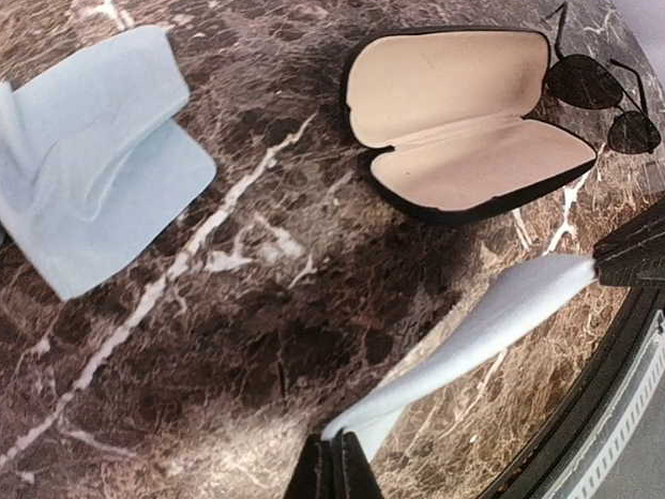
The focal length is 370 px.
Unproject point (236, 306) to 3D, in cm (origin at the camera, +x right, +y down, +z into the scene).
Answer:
(-4.2, 2.5, 15.6)

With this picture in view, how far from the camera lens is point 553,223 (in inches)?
8.82

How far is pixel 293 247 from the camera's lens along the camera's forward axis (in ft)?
0.55

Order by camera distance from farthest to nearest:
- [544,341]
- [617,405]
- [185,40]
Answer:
1. [617,405]
2. [544,341]
3. [185,40]

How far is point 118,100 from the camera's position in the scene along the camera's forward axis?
0.14 metres

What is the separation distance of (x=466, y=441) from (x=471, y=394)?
0.096ft

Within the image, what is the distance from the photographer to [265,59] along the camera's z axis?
0.17 meters

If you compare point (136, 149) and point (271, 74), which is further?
point (271, 74)

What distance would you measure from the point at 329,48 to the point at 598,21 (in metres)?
0.40

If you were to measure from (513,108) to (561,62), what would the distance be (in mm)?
73

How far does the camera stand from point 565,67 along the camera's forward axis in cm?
21.9

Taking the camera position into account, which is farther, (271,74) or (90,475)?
(271,74)

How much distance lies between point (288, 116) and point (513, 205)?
11.5cm

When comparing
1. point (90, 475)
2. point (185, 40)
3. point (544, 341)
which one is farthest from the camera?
point (544, 341)

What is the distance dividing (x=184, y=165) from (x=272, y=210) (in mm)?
46

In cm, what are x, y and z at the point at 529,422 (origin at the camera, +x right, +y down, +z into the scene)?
(13.0, 11.3, 20.0)

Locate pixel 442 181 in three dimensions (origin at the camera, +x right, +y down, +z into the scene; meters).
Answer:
(0.049, -0.030, 0.158)

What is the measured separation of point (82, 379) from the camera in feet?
0.43

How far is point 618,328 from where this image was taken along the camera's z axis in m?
0.24

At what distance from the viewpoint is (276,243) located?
6.50 inches

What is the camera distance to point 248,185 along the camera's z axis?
16.4 centimetres

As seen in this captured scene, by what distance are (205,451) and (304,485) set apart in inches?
4.00
